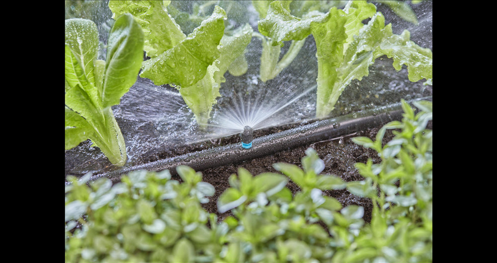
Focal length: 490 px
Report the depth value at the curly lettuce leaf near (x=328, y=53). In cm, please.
Roughly 71.3 cm

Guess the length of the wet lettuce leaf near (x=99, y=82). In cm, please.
Roughly 16.0 cm

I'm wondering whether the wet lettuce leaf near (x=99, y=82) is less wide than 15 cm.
Yes

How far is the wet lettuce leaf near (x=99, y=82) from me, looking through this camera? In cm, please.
Roughly 63.3 cm

